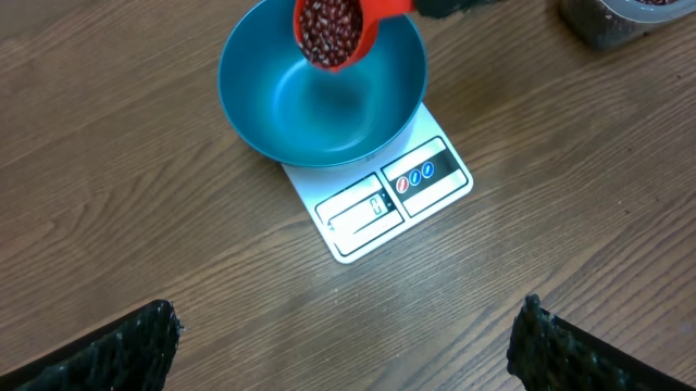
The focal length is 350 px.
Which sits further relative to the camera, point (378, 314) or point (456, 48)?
point (456, 48)

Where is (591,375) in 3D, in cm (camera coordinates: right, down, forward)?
(4.6, 3.4, 6.7)

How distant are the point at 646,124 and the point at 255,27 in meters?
0.395

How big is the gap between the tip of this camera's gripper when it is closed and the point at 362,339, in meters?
0.249

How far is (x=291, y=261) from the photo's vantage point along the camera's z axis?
345mm

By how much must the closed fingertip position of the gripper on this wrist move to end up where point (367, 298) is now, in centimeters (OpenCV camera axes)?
(1.8, 6.2, 23.7)

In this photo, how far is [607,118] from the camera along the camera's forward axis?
1.185 ft

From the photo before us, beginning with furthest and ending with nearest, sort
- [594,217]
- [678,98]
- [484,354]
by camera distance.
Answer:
1. [678,98]
2. [594,217]
3. [484,354]

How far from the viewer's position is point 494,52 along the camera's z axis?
387mm

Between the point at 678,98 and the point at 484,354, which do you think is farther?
the point at 678,98

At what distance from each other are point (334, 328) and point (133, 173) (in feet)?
0.882

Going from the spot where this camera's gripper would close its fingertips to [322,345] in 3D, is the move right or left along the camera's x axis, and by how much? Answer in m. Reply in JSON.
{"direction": "left", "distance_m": 0.024}

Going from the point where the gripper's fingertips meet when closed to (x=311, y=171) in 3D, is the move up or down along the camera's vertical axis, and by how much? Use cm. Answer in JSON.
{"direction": "up", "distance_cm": 5.8}

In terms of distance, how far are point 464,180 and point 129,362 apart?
0.310 m

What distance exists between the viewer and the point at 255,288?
340 millimetres

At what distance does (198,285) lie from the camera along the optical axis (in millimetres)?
344

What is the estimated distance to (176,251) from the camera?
0.354 m

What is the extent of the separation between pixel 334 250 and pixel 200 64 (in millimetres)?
269

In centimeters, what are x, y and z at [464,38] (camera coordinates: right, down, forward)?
(13.0, -17.7, 39.4)

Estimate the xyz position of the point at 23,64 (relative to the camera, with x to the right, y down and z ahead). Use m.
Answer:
(-0.393, -0.159, 0.422)

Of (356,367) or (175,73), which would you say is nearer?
(356,367)

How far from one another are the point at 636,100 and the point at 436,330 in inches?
12.44

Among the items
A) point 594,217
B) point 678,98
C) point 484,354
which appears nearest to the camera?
point 484,354

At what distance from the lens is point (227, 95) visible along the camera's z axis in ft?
0.932

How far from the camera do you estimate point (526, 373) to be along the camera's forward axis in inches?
3.48

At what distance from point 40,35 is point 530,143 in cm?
58.8

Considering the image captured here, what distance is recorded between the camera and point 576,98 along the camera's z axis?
0.368 metres
